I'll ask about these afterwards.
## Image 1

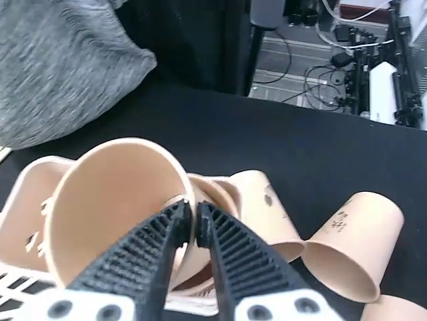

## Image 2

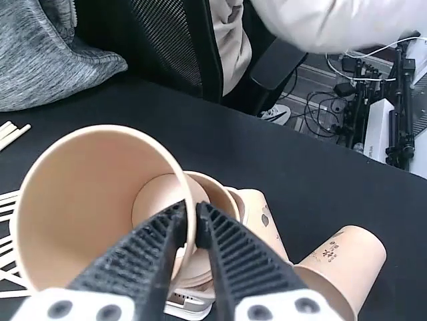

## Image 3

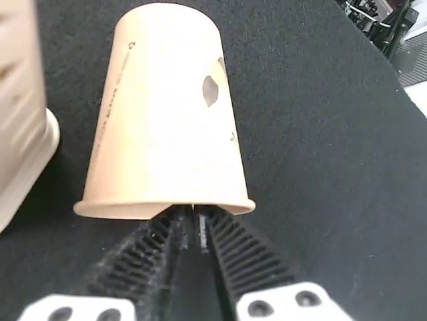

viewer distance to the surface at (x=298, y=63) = 0.208 metres
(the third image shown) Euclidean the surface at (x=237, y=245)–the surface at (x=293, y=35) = 0.163 metres
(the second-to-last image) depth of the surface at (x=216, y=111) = 0.443 metres
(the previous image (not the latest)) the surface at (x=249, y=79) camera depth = 0.561 metres
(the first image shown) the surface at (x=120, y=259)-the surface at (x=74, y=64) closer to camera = The surface at (x=120, y=259)
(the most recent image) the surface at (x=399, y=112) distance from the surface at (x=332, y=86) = 0.072 metres
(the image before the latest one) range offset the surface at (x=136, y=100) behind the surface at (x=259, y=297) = 0.363 metres
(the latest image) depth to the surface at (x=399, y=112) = 0.246 metres
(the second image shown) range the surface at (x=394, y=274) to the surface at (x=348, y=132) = 0.969 metres
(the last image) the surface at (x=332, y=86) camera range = 0.219 metres
